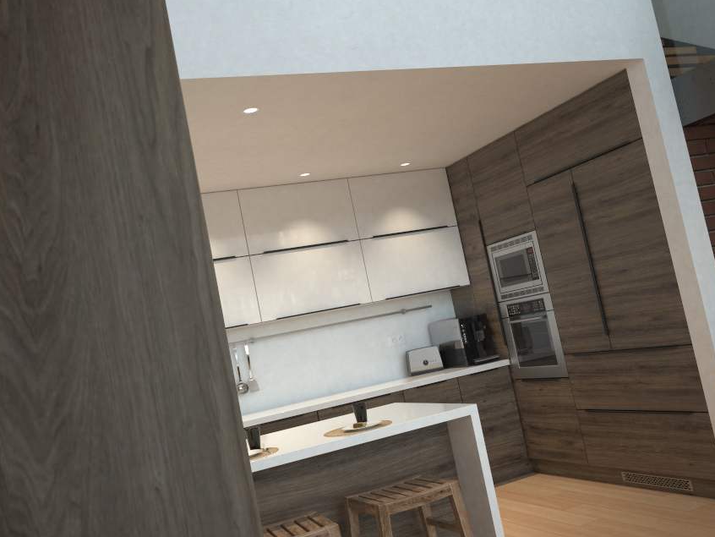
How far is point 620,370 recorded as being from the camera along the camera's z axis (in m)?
4.57

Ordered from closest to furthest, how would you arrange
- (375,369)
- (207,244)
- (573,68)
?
(207,244) < (573,68) < (375,369)

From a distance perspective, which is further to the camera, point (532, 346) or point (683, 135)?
point (532, 346)

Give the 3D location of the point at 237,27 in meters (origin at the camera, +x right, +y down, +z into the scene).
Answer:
(-0.51, -1.02, 3.15)

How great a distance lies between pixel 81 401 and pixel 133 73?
25 centimetres

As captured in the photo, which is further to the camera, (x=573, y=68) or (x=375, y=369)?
(x=375, y=369)

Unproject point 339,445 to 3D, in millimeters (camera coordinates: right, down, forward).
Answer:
(-74, 716, 3041)

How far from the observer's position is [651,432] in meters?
4.43

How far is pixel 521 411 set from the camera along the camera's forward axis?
553cm

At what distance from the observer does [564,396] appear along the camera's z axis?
507 centimetres

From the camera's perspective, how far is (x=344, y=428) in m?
3.24

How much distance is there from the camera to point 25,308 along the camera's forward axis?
513mm

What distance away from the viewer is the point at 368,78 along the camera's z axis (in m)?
3.48

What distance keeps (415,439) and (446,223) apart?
2.73 meters

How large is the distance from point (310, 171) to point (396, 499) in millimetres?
2741

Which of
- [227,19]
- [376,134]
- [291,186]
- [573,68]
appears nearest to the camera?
[227,19]

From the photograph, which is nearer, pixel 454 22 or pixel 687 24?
pixel 454 22

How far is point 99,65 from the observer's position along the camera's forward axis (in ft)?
1.84

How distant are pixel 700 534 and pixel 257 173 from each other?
10.6 ft

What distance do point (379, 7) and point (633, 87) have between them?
1.60m

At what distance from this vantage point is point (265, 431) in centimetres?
477

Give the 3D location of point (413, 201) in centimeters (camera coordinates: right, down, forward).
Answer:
(43, -51, 579)

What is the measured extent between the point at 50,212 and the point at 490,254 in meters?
5.20
